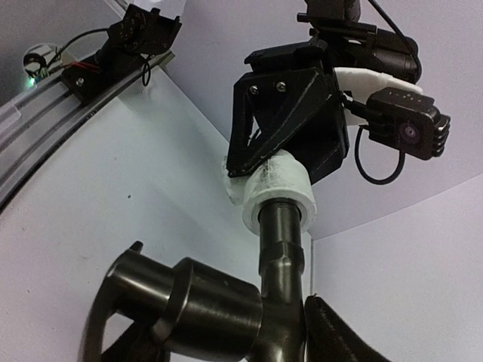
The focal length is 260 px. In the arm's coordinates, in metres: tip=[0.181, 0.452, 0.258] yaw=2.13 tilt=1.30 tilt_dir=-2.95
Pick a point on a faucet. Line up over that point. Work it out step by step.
Faucet: at (281, 253)
Where the gripper would land: (241, 311)
Error right in the picture ≈ 0.004 m
Error up in the picture ≈ 0.022 m
Picture right, in the arm's axes = (cos(yaw), sin(yaw)) = (cos(2.13), sin(2.13)) = (-0.531, 0.848)
Picture up, in the arm's axes = (-sin(yaw), cos(yaw)) = (-0.848, -0.531)
Move = error right × picture right + error up × picture up = 0.004 × (-0.531, 0.848) + 0.022 × (-0.848, -0.531) = (-0.021, -0.008) m
Goal = tip + move = (0.181, 0.452) + (-0.021, -0.008) = (0.160, 0.444) m
Distance to move = √((-0.021)² + (-0.008)²) = 0.022 m
Lined up before the move (within 0.02 m)? 0.022 ≥ 0.02, so no
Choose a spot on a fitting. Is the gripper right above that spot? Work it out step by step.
Fitting: at (281, 190)
Where the gripper would land: (241, 311)
Error right in the picture ≈ 0.005 m
Error up in the picture ≈ 0.053 m
Picture right, in the arm's axes = (cos(yaw), sin(yaw)) = (cos(2.13), sin(2.13)) = (-0.531, 0.848)
Picture up, in the arm's axes = (-sin(yaw), cos(yaw)) = (-0.848, -0.531)
Move = error right × picture right + error up × picture up = 0.005 × (-0.531, 0.848) + 0.053 × (-0.848, -0.531) = (-0.048, -0.024) m
Goal = tip + move = (0.181, 0.452) + (-0.048, -0.024) = (0.133, 0.428) m
Distance to move = √((-0.048)² + (-0.024)²) = 0.054 m
Lined up (within 0.02 m)? 0.054 ≥ 0.02, so no
